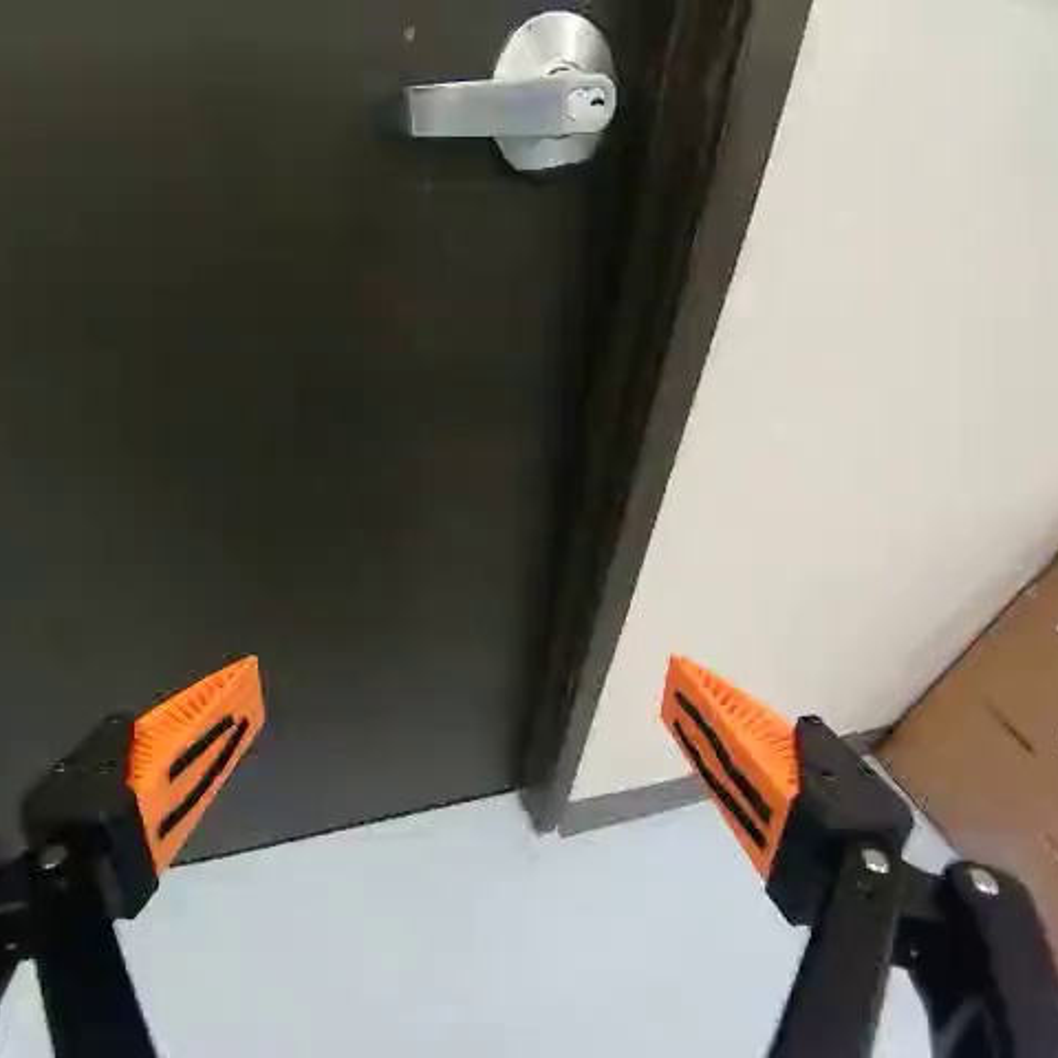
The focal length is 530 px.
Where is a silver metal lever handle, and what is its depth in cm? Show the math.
Location: (558, 104)
Edge pixels: (404, 106), (615, 102)
Apparent span = √((615 − 404)² + (106 − 102)²) = 211 px
True span ≈ 12.3 cm
Distance = focal length × true span / apparent span = 530 × 12.3 / 211 = 30.9 cm
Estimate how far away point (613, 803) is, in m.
0.912
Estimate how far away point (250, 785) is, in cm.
78.6
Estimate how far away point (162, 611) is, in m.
0.555
